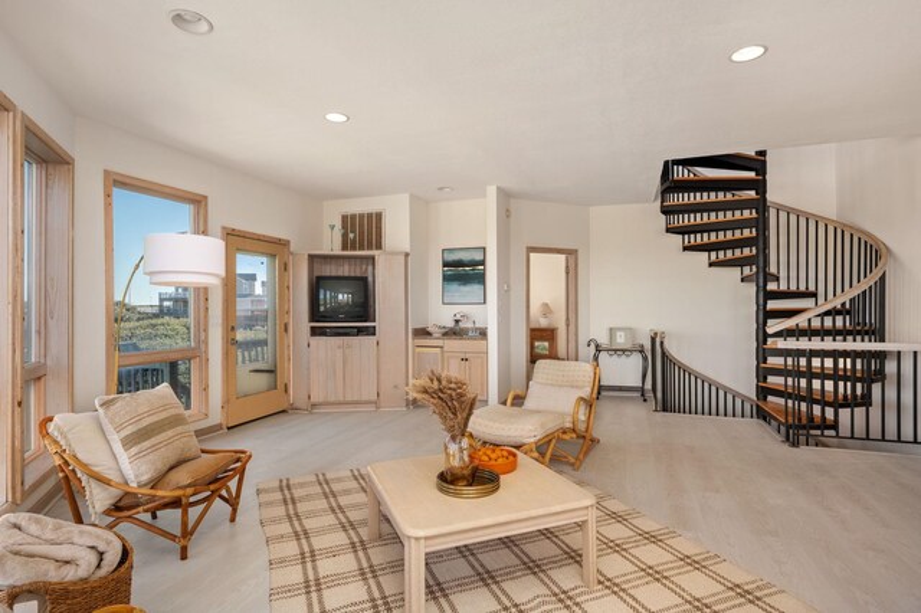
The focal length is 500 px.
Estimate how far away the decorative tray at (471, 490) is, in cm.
228.3
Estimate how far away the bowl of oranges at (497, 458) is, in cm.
259.8
